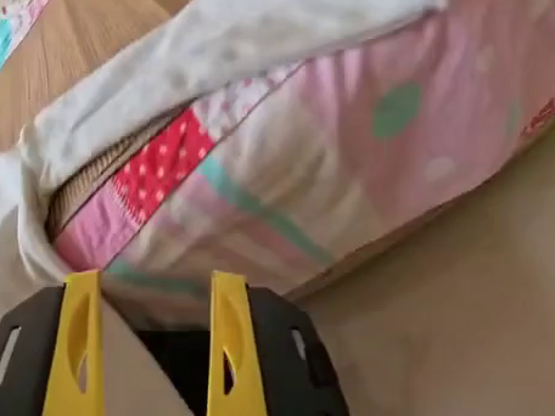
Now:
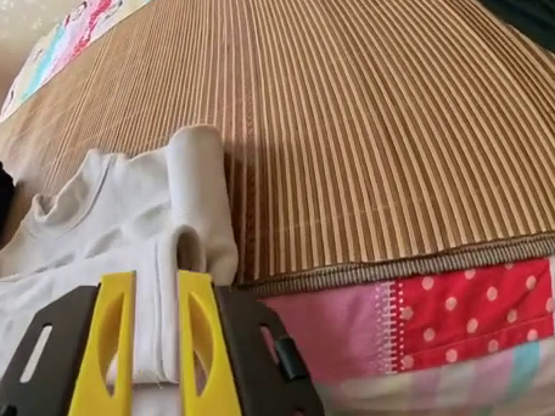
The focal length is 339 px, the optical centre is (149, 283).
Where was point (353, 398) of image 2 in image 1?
[141, 261]
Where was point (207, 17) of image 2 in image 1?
[27, 76]
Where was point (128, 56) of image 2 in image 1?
out of view
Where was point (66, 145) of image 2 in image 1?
out of view
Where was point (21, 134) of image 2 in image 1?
out of view
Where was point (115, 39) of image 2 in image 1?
out of view
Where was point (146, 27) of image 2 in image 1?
out of view
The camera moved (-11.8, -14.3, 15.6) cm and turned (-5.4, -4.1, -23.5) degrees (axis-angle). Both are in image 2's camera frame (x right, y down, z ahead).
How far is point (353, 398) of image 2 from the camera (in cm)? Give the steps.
Match in image 1: (141, 261)
Lens distortion: too large to triangulate
Estimated depth ~ 21.3 cm
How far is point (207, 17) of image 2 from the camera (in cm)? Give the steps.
Match in image 1: (27, 76)
Lens distortion: too large to triangulate
Estimated depth ~ 50.3 cm
